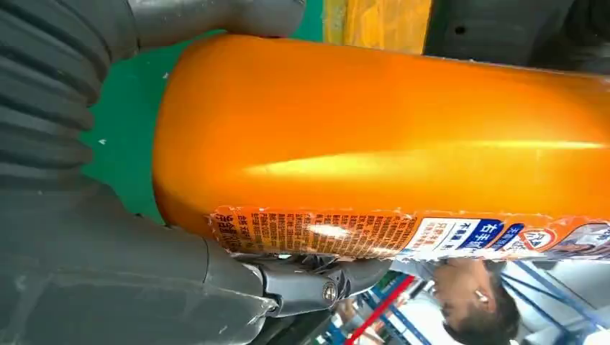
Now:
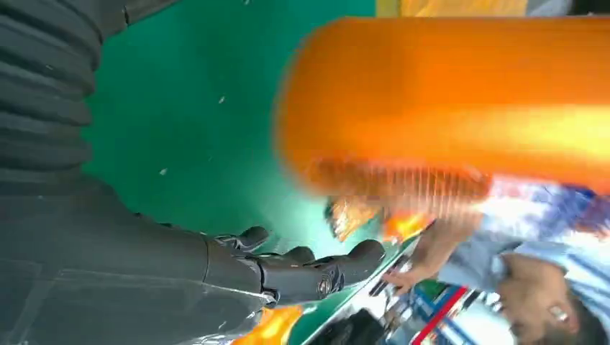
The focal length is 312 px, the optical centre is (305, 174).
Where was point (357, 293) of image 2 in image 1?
hidden
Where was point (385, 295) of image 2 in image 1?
hidden
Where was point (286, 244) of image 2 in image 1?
hidden
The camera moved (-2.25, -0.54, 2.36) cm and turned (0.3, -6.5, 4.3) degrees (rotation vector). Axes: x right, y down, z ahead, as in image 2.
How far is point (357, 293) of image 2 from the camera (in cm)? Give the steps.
Same point in image 1: hidden, so can't triangulate
Depth by eye ≈ 82.4 cm
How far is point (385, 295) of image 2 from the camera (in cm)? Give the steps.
Same point in image 1: hidden, so can't triangulate
Depth by eye ≈ 102.8 cm
